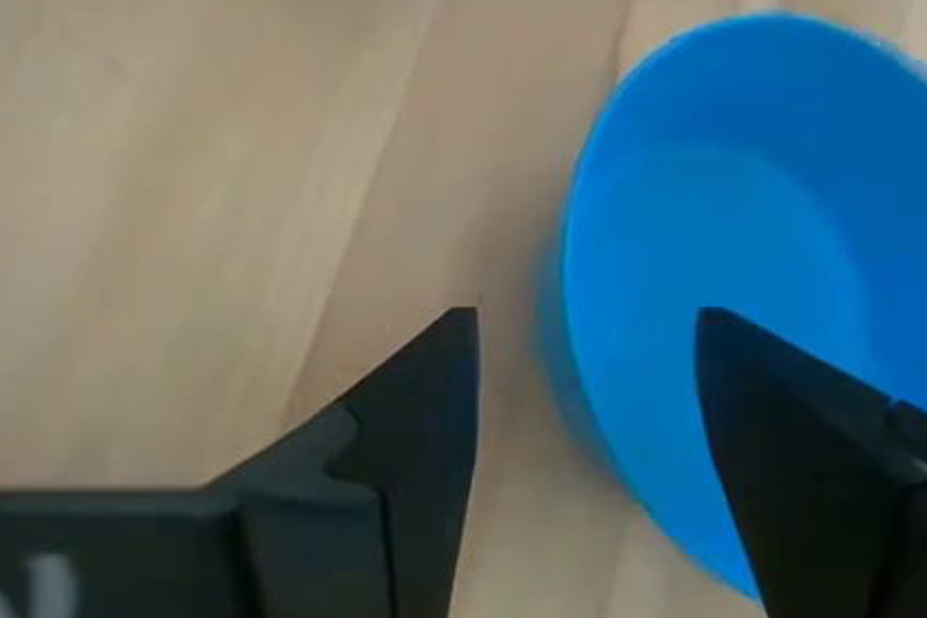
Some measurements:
Which way should I jog the tool to line it up with the blue bowl located at [797, 193], left or right?
Answer:
right
Along the direction of approach, how far does the blue bowl located at [797, 193] lie ahead of the tips, in millimeters? A rough figure will do.
Answer:
107 millimeters
